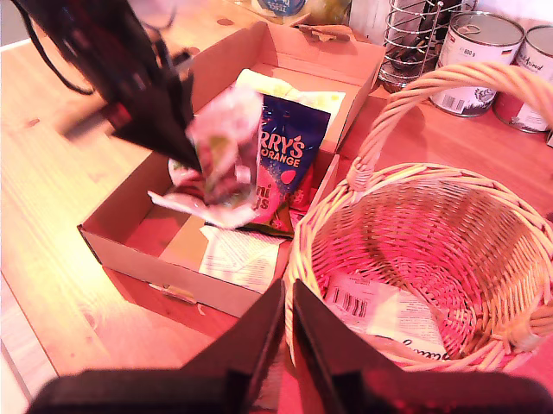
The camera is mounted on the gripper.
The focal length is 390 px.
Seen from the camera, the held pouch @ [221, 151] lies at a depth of 0.35 m.
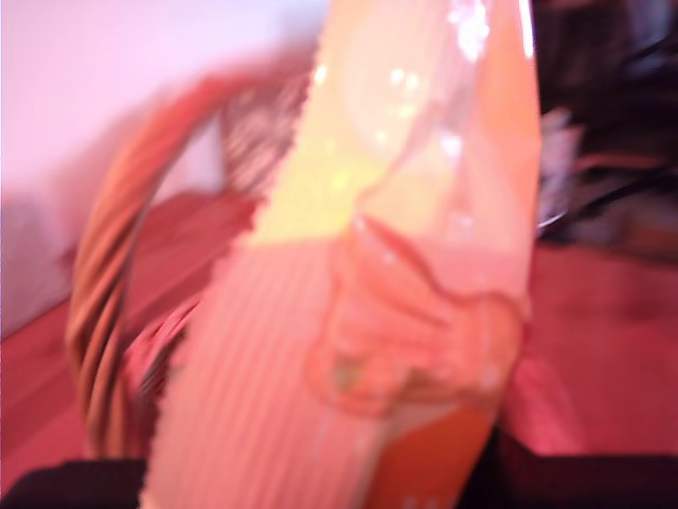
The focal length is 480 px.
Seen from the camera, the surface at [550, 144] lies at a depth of 1.57 m.
